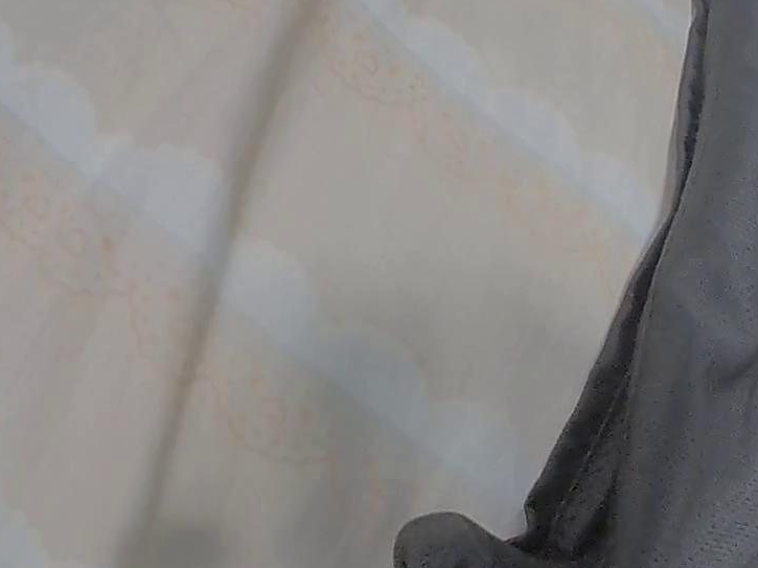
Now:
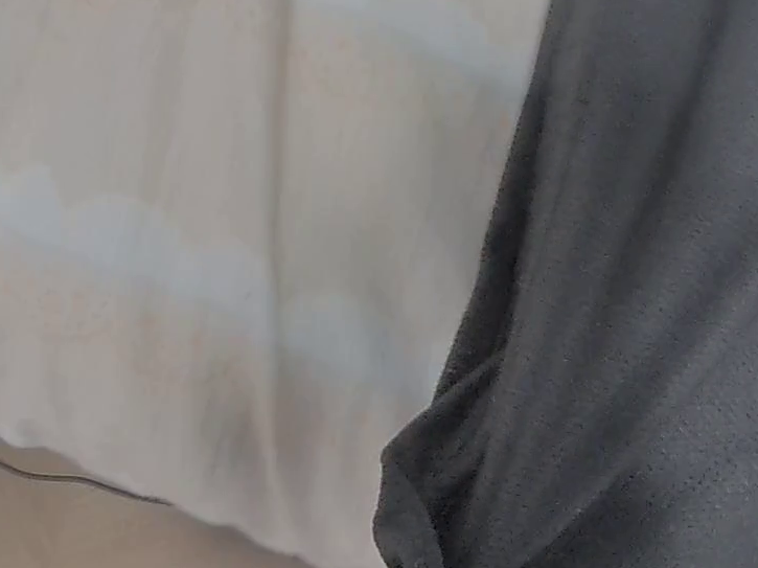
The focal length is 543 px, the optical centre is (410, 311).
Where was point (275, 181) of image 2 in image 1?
[148, 519]
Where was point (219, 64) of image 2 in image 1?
[116, 369]
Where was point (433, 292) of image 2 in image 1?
out of view
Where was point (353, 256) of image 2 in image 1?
out of view
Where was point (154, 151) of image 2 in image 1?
[30, 444]
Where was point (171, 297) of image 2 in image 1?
out of view
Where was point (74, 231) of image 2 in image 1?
out of view
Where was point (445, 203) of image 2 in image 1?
out of view
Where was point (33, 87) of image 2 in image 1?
out of view
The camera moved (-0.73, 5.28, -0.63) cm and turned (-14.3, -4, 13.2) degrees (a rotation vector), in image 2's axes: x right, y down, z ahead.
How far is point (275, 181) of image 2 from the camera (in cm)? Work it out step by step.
Match in image 1: (148, 519)
Lens distortion: too large to triangulate
Depth ≈ 11.3 cm
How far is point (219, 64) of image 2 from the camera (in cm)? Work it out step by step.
Match in image 1: (116, 369)
Lens distortion: too large to triangulate
Depth ≈ 11.0 cm
